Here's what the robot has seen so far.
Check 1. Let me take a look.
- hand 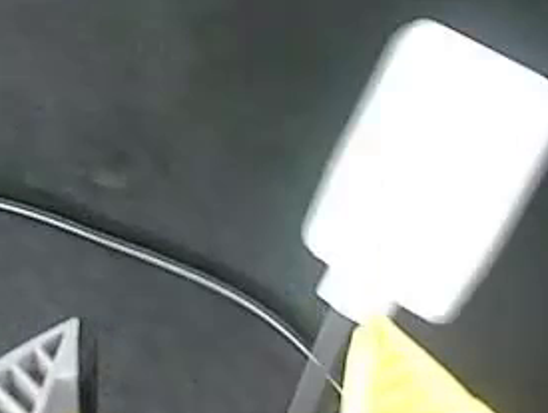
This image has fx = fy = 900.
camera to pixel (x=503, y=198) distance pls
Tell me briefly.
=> Maybe 17.7 cm.
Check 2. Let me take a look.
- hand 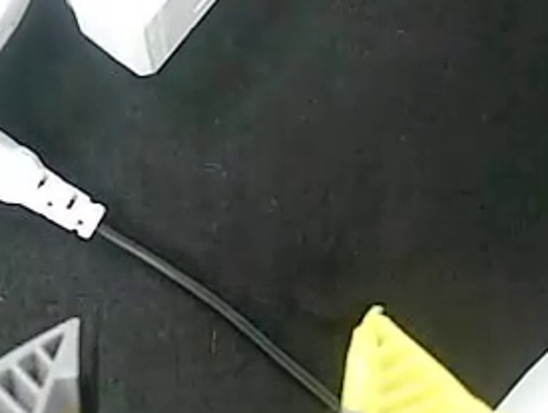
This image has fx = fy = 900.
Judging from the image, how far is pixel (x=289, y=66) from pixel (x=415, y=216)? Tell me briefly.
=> I'd say 4.1 cm.
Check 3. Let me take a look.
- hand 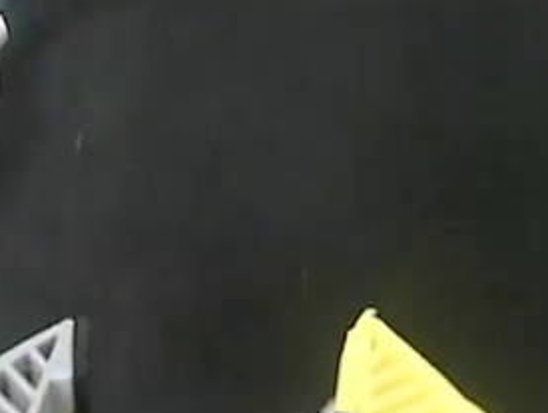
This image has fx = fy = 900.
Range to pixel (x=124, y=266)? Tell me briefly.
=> The depth is 20.1 cm.
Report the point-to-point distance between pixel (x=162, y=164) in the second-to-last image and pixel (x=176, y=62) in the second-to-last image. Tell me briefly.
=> Roughly 2.3 cm in a straight line.
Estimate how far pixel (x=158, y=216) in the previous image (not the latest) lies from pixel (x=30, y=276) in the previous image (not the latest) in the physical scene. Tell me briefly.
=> Roughly 3.0 cm.
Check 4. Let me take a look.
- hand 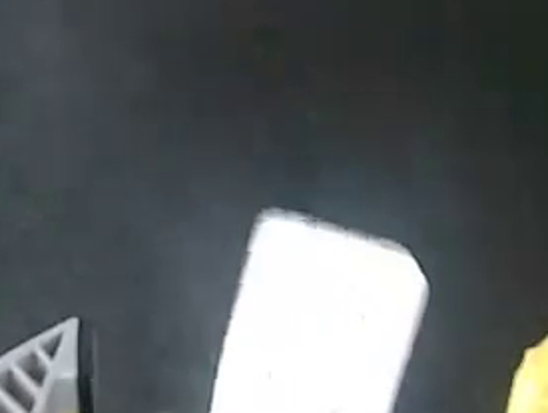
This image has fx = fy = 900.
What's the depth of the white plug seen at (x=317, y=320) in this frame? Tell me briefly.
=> It's roughly 18.0 cm from the lens.
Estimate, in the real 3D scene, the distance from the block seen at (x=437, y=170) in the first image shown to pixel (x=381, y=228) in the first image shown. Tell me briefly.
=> I get 1.5 cm.
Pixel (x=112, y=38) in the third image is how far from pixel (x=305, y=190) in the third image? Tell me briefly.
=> approx 5.9 cm
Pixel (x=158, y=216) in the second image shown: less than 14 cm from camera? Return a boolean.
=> False
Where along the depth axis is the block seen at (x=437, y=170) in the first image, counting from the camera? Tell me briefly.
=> I'd estimate 17.5 cm.
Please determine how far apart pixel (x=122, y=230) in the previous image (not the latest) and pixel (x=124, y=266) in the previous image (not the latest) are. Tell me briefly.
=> 0.8 cm
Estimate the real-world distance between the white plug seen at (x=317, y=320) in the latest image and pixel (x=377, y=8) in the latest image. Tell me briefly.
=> approx 6.1 cm
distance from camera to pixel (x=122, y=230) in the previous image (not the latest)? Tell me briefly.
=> Approximately 20.4 cm.
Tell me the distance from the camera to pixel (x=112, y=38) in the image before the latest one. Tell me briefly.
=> 21.8 cm, roughly.
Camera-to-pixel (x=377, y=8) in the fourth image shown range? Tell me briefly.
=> Estimated at 17.7 cm.
